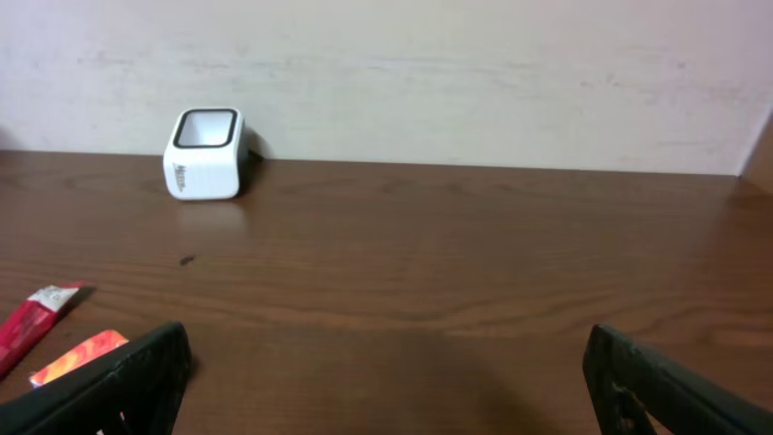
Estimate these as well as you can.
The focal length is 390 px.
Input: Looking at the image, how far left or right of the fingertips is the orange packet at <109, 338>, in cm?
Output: left by 19 cm
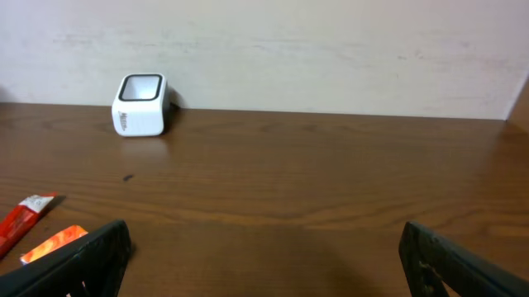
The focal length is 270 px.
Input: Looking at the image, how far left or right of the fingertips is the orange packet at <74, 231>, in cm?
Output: left by 19 cm
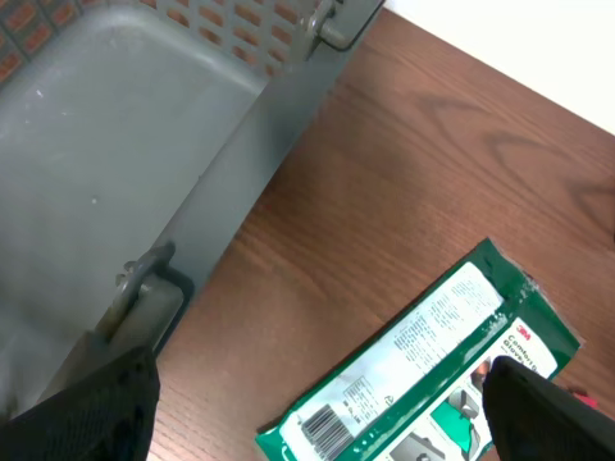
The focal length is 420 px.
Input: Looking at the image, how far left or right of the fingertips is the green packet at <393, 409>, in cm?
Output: right by 7 cm
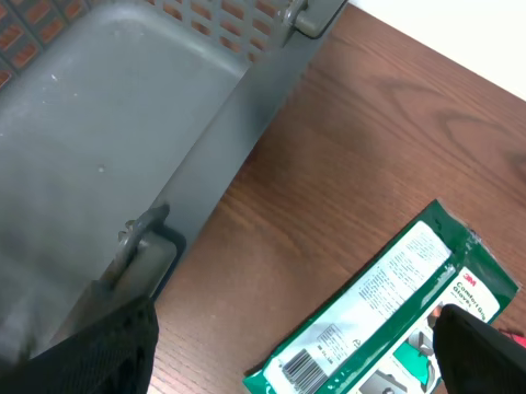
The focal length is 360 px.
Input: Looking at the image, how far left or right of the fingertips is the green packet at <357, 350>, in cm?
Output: right by 7 cm
